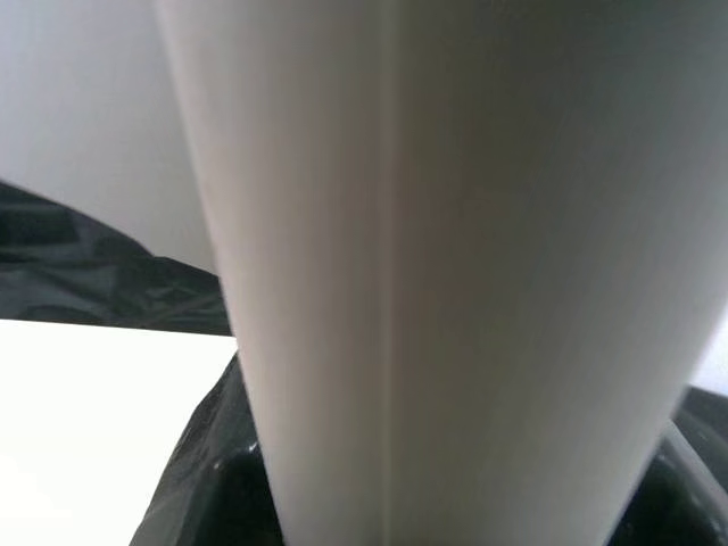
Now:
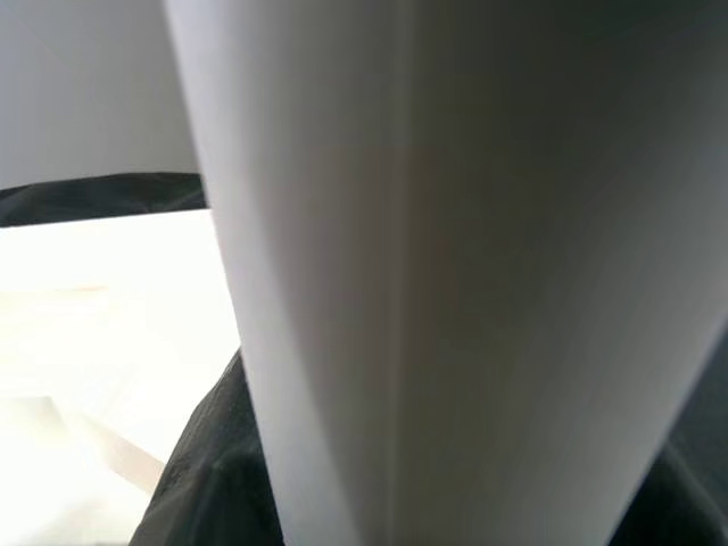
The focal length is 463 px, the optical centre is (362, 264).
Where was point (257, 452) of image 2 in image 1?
on the gripper
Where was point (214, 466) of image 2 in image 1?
on the gripper
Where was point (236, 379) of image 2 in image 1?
on the gripper
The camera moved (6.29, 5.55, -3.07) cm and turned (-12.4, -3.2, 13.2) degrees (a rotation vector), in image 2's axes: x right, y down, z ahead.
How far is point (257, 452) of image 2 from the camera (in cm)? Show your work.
In image 1: it moves with the camera, so can't triangulate
Depth ≈ 6.0 cm
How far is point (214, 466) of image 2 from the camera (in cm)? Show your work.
In image 1: it moves with the camera, so can't triangulate
Depth ≈ 5.8 cm
